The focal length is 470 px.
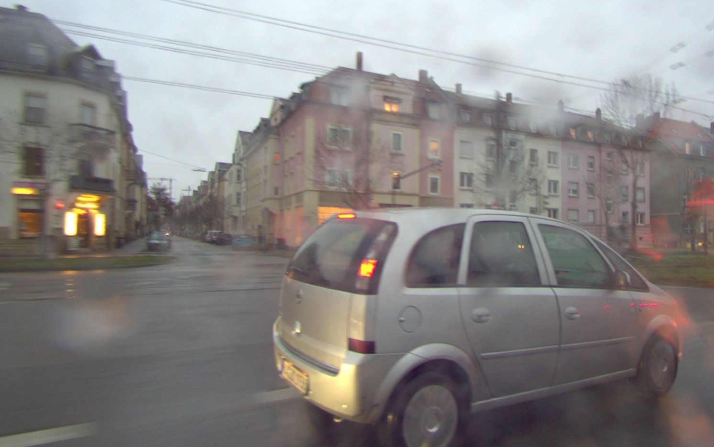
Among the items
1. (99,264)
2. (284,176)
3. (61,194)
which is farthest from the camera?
(284,176)

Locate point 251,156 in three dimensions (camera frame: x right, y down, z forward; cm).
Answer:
(-1408, -877, 6510)

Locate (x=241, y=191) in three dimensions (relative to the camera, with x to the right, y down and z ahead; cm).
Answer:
(-1721, -457, 7288)

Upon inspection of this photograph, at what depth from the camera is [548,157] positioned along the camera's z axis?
51766 millimetres

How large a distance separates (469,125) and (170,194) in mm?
40379

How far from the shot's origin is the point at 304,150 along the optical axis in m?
41.1

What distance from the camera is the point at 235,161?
7463 cm

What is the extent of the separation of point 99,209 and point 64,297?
31.4 meters

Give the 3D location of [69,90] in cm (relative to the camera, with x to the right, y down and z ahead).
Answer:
(-2001, -894, 3472)

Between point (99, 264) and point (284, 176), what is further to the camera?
point (284, 176)

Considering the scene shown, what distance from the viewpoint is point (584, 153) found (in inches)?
2113

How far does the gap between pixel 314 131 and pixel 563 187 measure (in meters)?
29.9

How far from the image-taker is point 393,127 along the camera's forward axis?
43.0 metres

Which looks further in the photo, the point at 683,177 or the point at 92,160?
the point at 92,160

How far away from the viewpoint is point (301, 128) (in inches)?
1665

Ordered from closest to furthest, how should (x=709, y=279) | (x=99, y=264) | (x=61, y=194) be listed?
(x=709, y=279)
(x=99, y=264)
(x=61, y=194)

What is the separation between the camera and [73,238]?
3471 centimetres

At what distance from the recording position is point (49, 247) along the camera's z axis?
94.7 ft

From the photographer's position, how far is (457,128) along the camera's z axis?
46.9 metres

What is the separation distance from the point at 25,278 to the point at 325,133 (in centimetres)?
3125

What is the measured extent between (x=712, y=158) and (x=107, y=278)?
19462 millimetres

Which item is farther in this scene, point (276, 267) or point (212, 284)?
point (212, 284)

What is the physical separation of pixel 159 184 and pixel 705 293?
209 ft
